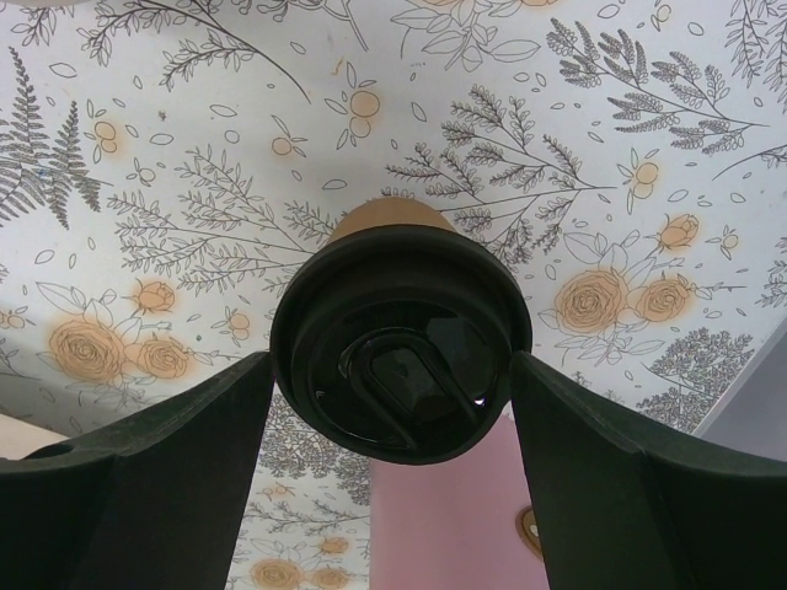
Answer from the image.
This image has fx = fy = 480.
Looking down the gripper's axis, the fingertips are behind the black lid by 0.8 cm.
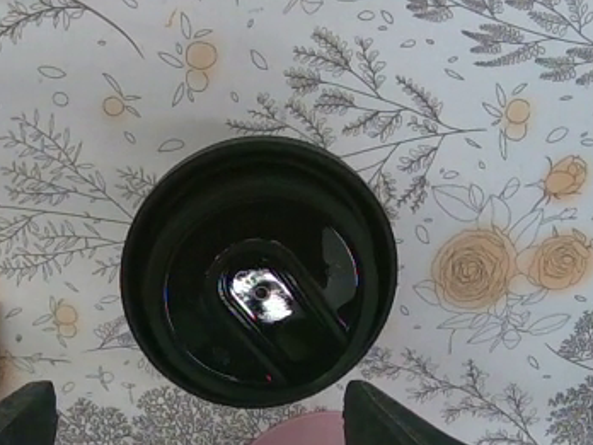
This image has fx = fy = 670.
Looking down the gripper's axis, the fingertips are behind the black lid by 5.7 cm.
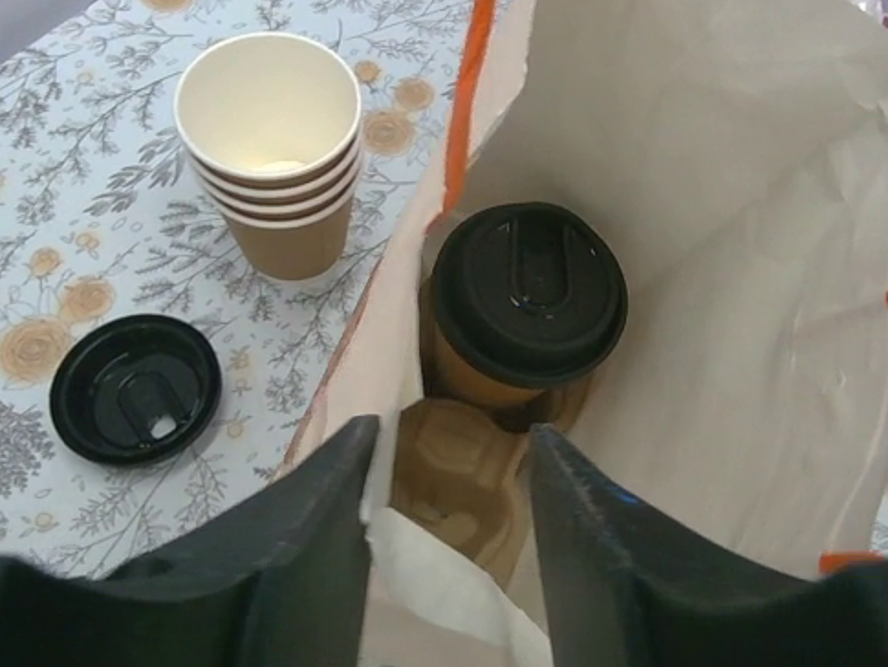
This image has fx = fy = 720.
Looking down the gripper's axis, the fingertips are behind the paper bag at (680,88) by 14.9 cm.
